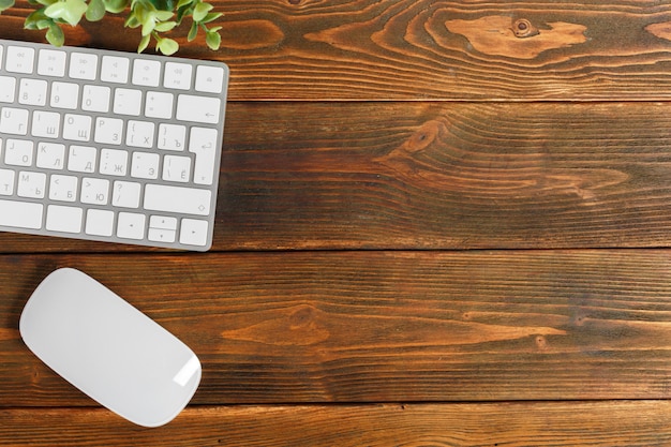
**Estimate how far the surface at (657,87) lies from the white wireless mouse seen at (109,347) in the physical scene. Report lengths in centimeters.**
37.7 cm.

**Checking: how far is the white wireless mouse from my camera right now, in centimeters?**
59.8 cm.

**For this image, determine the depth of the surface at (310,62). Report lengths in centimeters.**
62.5 cm.

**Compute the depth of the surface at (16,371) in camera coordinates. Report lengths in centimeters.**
62.1 cm.

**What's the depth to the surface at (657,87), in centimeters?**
63.3 cm.

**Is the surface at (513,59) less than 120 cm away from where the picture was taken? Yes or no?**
Yes.

